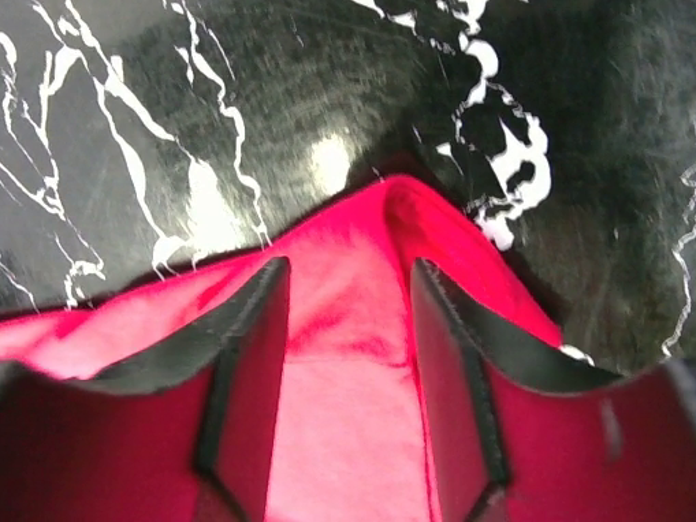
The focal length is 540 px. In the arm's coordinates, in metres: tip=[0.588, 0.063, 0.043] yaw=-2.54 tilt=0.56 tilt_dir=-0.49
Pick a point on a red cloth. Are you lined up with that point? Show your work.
Red cloth: pixel (352, 447)
Spot straight below the gripper: (366, 242)
Error right in the image ≈ -0.008 m
Error up in the image ≈ -0.095 m
Image right, in the arm's axes = (cos(yaw), sin(yaw)) = (cos(-2.54), sin(-2.54)) = (-0.824, -0.566)
Image up, in the arm's axes = (-sin(yaw), cos(yaw)) = (0.566, -0.824)
Move = error right × image right + error up × image up = -0.008 × (-0.824, -0.566) + (-0.095) × (0.566, -0.824) = (-0.047, 0.083) m
Goal = tip + move = (0.588, 0.063) + (-0.047, 0.083) = (0.541, 0.146) m
Length of the move = √((-0.047)² + 0.083²) = 0.095 m
Lined up (within 0.02 m)? 0.095 ≥ 0.02, so no
